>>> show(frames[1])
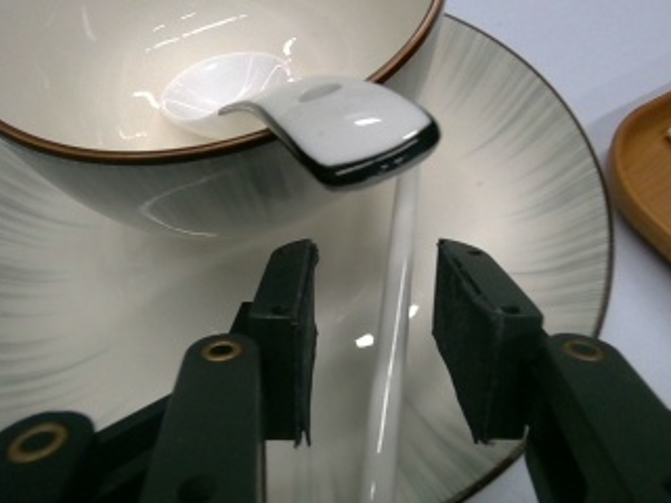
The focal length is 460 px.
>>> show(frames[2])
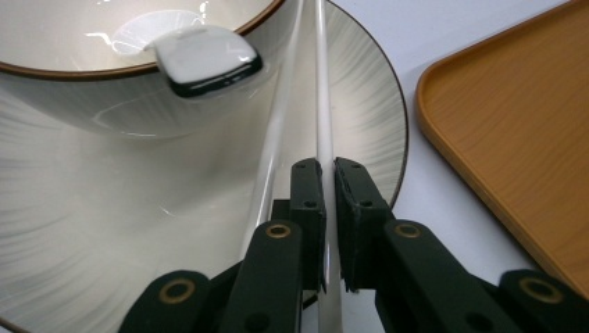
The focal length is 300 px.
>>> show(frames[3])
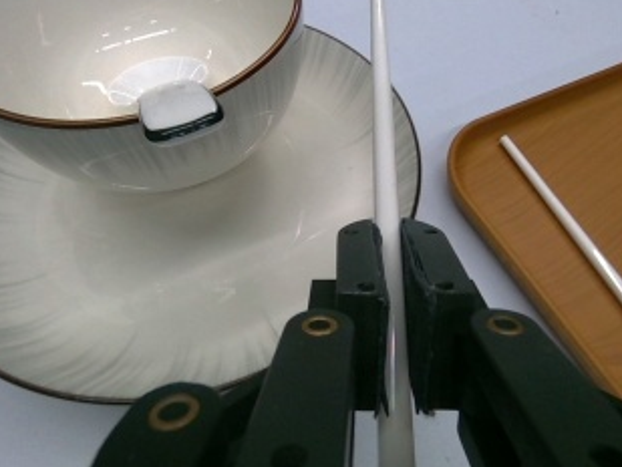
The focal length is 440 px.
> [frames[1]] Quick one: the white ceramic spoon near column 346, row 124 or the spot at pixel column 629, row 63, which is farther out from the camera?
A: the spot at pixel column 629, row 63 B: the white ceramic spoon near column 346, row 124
A
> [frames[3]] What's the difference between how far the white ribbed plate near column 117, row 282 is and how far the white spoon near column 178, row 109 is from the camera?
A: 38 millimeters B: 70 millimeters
B
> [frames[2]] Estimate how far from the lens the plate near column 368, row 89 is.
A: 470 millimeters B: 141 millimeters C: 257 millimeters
B
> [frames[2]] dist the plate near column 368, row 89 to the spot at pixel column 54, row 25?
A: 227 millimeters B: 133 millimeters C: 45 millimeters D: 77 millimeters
B
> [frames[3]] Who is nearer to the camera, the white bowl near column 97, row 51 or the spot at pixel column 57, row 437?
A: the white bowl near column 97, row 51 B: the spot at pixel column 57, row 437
B
